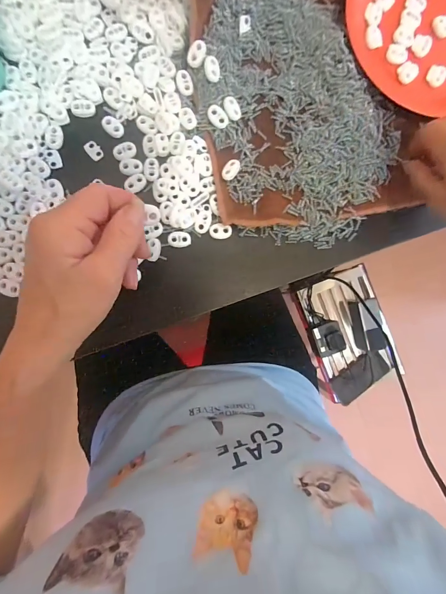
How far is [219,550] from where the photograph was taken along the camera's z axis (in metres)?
0.185

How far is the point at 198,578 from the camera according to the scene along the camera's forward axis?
0.569 feet

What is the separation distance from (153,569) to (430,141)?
0.393 metres

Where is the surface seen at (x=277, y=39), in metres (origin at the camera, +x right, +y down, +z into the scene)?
(0.057, -0.267, 0.305)

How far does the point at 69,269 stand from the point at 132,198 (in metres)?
0.068

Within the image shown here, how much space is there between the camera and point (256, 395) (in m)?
0.362

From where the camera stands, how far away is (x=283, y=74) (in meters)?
0.305

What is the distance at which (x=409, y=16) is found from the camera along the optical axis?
32.0cm

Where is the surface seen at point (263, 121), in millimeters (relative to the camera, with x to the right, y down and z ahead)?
(41, -182, 304)

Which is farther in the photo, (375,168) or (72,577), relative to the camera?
(375,168)

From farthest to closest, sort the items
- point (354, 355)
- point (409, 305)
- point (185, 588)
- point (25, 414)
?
point (409, 305) > point (354, 355) > point (25, 414) > point (185, 588)

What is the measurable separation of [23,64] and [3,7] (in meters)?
0.048

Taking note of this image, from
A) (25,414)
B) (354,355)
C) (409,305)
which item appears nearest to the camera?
(25,414)

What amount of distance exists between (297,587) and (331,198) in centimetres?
30.8

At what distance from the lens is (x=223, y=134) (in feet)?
0.966

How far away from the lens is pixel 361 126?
1.004ft

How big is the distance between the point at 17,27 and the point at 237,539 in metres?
0.458

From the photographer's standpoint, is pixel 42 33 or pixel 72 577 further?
pixel 42 33

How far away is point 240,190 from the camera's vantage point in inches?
11.77

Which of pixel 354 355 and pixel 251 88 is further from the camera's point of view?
pixel 354 355

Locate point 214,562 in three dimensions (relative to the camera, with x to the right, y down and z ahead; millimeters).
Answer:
(-5, 162, 180)

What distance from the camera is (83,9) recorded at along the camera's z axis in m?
0.286

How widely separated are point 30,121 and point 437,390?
1.101 m
